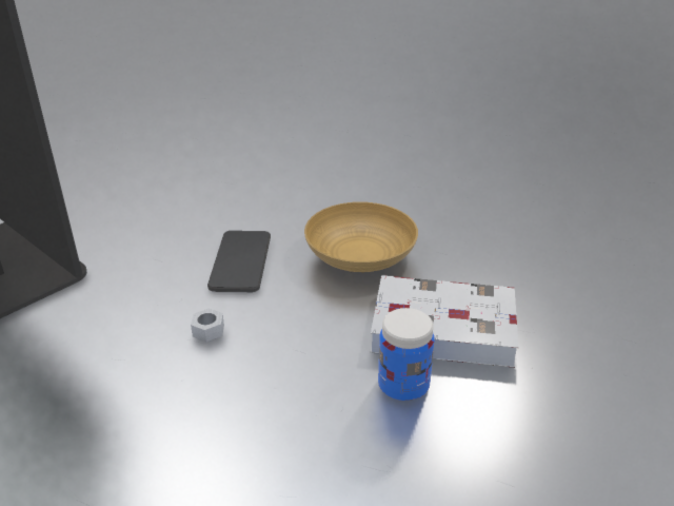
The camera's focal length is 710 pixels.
the jar at pixel [405, 354] depth (from camera) (mm): 784
distance camera to the book at pixel [456, 317] (mm): 905
the bowl at pixel [360, 236] depth from viewpoint (mm): 1119
3D distance between the phone at pixel [239, 261] and pixel [456, 206] (mm): 390
closer to camera (pixel [487, 346] vs the phone at pixel [239, 261]): pixel [487, 346]
